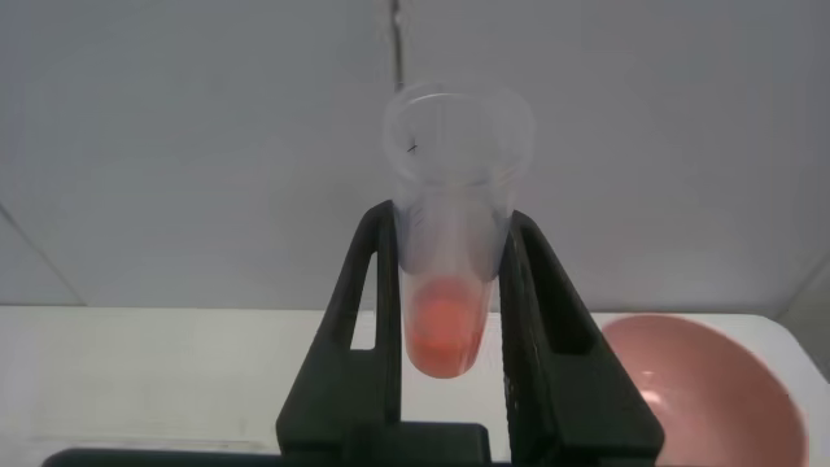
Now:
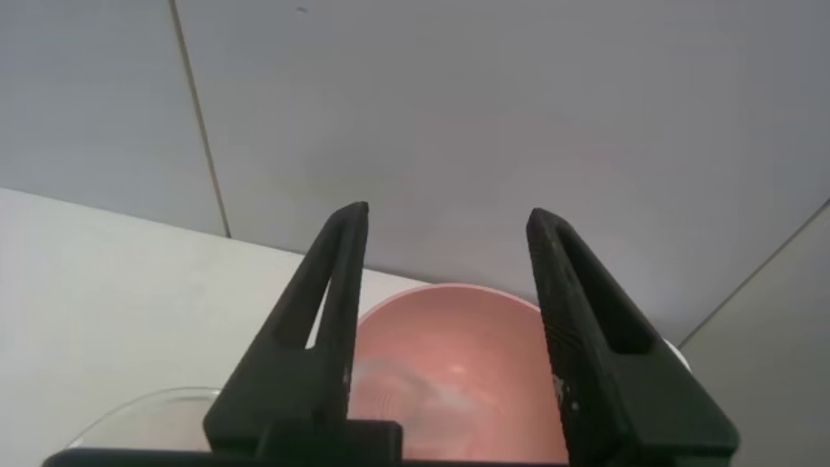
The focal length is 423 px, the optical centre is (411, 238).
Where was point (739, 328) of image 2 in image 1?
[826, 298]
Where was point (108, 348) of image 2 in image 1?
hidden
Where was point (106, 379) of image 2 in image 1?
hidden
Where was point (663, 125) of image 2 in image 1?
[753, 180]
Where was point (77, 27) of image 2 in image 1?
[332, 195]
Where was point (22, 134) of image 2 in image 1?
[266, 268]
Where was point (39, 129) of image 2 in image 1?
[281, 262]
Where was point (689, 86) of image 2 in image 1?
[769, 155]
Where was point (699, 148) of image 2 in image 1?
[780, 189]
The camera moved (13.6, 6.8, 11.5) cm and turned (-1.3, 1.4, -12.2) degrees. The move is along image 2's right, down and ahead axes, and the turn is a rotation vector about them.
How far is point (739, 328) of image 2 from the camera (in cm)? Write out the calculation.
Match in image 1: (826, 298)
Lens distortion: small
With the camera's turn undone = (826, 298) rotated by (1.3, -1.4, 12.2) degrees = (784, 370)
Disparity in x = 784 − 739 = 45 px
Pixels from centre = 784 − 411 = 373 px
Depth = (focal length × move right − pixels from centre × move ahead) / disparity = (423 × 13.6 − 373 × 11.5) / 45 = (5752.8 − 4289.5) / 45 = 1463.3 / 45 = 32.5 cm
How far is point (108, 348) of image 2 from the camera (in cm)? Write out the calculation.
Match in image 1: hidden, so can't triangulate
Depth ≈ 27.9 cm
